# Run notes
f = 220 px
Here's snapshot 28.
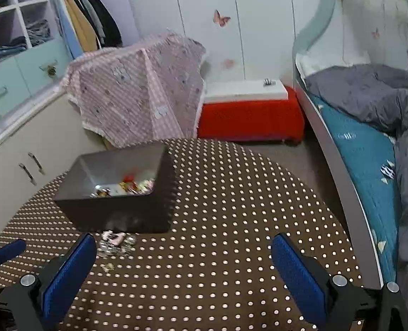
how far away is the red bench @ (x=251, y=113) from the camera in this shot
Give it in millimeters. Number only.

1344

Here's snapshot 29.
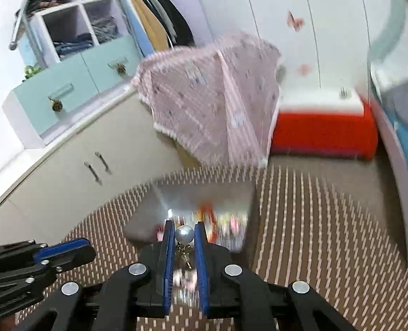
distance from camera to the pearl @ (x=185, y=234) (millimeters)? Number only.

115

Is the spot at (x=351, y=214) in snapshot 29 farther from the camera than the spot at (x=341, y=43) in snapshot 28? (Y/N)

N

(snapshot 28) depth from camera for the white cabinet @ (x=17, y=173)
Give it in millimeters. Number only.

638

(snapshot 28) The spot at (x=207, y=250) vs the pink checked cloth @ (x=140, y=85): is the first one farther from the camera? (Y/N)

N

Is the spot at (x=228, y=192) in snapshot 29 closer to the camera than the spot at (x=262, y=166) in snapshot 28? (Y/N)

Y

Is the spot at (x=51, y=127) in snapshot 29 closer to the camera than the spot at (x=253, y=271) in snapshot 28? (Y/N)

N

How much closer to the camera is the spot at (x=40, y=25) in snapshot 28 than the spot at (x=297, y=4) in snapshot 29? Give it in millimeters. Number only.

252

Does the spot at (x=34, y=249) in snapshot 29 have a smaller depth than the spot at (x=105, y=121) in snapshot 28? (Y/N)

Y

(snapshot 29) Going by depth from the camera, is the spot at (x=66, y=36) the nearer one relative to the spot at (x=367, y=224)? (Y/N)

N

